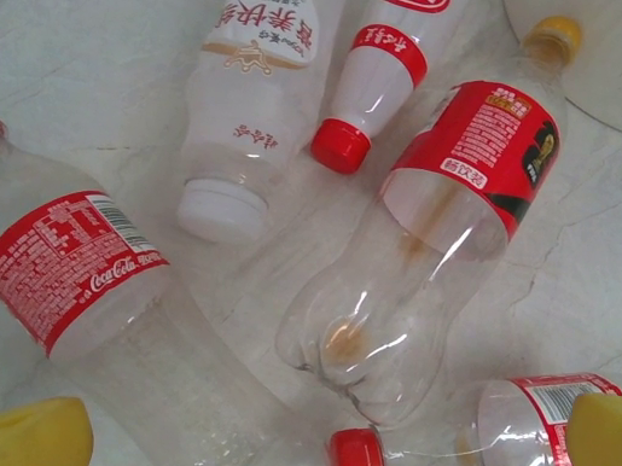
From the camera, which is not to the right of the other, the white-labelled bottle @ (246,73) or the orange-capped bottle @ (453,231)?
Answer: The white-labelled bottle
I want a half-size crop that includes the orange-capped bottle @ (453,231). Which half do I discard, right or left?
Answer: Left
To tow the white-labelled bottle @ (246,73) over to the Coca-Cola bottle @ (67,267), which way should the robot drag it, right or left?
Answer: Left
